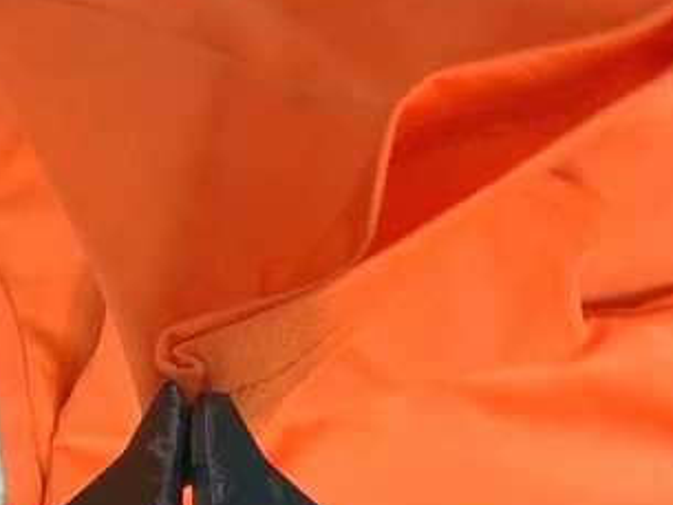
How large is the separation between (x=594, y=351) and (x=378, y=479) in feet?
0.295

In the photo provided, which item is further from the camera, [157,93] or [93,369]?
[93,369]

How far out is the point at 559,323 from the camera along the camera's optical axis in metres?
0.306

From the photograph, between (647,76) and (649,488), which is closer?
(647,76)

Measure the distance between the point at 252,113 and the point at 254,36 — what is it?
0.024 m

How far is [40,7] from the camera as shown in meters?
0.239

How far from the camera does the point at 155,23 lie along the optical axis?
24.6 centimetres

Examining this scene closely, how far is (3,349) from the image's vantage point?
28.3 cm

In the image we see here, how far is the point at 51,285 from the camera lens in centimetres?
27.8

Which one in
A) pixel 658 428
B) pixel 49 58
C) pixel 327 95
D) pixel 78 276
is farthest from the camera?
pixel 658 428

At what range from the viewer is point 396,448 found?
32.2 cm

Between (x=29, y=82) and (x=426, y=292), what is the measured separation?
14.3 centimetres

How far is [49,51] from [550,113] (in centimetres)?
14.9

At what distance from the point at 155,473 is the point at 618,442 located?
10.70 inches

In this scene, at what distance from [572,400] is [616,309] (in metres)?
0.037

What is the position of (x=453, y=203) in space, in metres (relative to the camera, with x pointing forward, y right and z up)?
(0.260, 0.033, 0.014)

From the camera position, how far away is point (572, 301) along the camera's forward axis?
1.000 feet

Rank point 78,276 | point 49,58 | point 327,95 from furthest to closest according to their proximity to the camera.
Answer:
point 78,276 > point 327,95 > point 49,58

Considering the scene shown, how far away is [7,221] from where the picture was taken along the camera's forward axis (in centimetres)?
26.8

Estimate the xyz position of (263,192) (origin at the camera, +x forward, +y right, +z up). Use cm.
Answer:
(23.7, -2.0, 1.6)

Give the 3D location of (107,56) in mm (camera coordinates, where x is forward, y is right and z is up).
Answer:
(238, -64, 55)

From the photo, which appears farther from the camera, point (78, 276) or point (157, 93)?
point (78, 276)

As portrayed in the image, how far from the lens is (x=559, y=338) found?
1.011 feet
